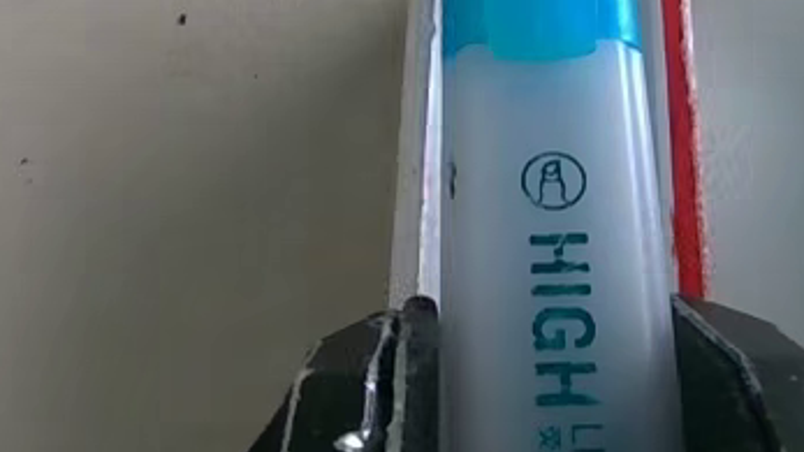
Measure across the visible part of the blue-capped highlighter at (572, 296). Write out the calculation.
Actual size ≈ 2.3 cm
Edges: (443, 302), (672, 292)
Size in the image = √((672 − 443)² + (302 − 292)²) = 229 px
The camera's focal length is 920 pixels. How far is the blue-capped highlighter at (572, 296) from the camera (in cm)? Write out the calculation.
Distance from the camera = focal length × actual size ÷ size in the image = 920 × 2.3 ÷ 229 = 9.2 cm
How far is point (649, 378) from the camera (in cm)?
8.8
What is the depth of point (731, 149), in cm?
13.2
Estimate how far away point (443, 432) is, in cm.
8.9
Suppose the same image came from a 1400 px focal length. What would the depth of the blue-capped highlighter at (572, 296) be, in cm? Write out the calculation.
Distance from the camera = focal length × actual size ÷ size in the image = 1400 × 2.3 ÷ 229 = 14.1 cm
